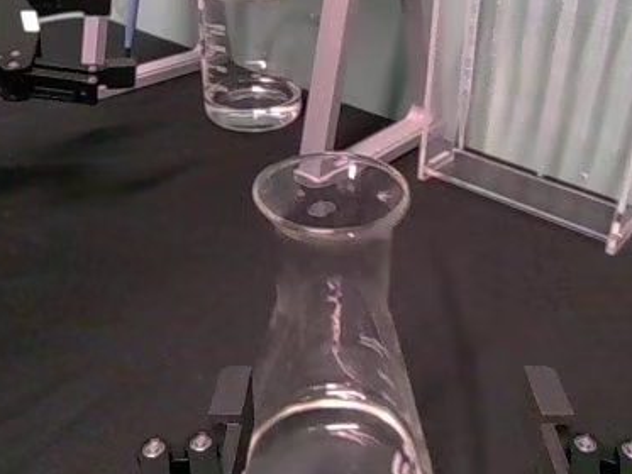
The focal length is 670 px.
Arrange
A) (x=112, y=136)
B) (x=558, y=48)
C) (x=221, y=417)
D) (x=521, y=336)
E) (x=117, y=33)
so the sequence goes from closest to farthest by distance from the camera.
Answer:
1. (x=221, y=417)
2. (x=521, y=336)
3. (x=558, y=48)
4. (x=112, y=136)
5. (x=117, y=33)

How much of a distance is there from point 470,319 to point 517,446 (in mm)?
85

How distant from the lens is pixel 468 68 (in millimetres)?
464

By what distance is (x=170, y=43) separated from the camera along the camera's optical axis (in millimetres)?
782

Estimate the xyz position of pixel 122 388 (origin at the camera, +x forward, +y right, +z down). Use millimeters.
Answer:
(334, -92, 72)

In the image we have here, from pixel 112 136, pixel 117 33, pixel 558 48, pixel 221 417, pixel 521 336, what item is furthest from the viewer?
pixel 117 33

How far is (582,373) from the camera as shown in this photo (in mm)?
339

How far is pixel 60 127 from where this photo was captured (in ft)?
1.884

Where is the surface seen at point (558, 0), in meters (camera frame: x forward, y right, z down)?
(0.436, 0.167, -0.162)

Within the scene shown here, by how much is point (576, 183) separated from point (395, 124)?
0.504 feet

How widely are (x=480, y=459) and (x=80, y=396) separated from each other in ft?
0.614

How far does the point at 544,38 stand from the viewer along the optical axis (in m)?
0.457

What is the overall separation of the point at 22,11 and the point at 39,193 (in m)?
0.135

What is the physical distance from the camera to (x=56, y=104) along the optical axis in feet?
2.033

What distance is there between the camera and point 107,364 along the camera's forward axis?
0.347m

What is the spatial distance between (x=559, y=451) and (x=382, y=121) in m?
0.481

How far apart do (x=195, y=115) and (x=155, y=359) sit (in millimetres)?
302

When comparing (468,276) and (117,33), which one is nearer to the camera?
(468,276)

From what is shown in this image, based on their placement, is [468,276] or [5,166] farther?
[5,166]

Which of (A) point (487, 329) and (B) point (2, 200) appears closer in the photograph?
(A) point (487, 329)

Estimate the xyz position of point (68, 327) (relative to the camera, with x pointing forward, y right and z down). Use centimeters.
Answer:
(37.1, -13.2, 4.8)

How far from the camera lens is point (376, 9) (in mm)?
564

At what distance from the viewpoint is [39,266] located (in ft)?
1.364
